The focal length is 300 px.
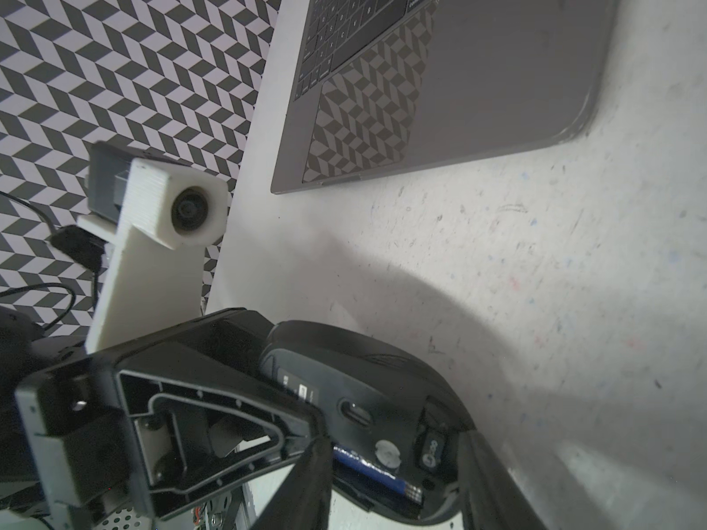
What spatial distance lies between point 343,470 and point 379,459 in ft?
0.054

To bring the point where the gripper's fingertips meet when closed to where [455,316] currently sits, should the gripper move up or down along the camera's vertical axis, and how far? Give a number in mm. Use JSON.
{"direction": "up", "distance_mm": 34}

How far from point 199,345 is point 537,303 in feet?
0.468

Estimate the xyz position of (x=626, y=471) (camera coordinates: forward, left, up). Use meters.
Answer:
(0.074, -0.071, -0.050)

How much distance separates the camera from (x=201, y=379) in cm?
11.2

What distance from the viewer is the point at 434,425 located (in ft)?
0.309

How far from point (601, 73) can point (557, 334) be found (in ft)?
0.249

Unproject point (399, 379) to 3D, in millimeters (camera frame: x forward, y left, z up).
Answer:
(98, -16, -36)

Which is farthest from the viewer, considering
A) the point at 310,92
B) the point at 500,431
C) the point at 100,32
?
the point at 100,32

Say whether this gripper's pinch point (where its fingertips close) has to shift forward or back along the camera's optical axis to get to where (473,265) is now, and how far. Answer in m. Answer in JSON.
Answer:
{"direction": "forward", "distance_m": 0.020}

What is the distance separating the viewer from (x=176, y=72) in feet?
1.468

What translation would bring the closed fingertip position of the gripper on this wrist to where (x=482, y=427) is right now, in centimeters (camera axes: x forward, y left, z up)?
(1.1, -4.3, -0.2)

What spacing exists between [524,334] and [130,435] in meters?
0.156

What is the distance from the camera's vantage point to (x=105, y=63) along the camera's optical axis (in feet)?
1.339

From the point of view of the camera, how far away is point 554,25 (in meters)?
0.101

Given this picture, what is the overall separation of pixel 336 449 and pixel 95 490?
3.85 inches

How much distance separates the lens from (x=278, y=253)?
27.2 centimetres

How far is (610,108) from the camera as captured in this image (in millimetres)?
87

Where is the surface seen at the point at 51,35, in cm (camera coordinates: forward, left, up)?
(37.8, 36.5, 25.8)

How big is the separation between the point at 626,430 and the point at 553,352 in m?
0.024

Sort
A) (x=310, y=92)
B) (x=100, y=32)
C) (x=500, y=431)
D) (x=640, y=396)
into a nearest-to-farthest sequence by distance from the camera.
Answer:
(x=640, y=396) < (x=500, y=431) < (x=310, y=92) < (x=100, y=32)

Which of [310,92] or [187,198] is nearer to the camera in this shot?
[187,198]

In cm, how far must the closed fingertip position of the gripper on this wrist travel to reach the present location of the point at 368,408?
1.0

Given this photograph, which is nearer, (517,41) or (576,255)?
(576,255)

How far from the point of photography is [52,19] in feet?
1.228

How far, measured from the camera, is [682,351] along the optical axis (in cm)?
6.8

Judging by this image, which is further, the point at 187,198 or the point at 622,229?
the point at 187,198
